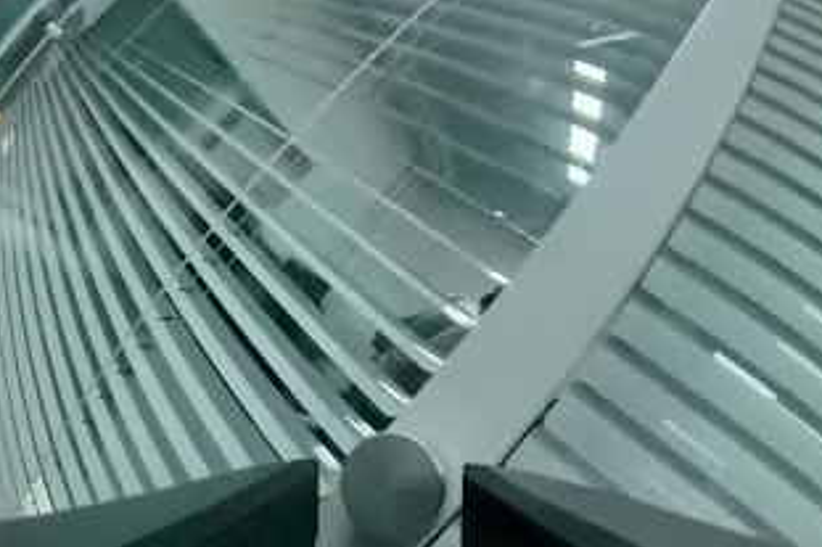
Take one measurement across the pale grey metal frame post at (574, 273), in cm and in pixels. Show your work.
True size ≈ 3.4 cm
Endpoints: (536, 247), (621, 306)
Size in pixels = sqrt((621 - 536)^2 + (306 - 247)^2) = 103 px
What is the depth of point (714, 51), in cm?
13.1
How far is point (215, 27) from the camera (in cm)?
34.3
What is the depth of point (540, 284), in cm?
12.7
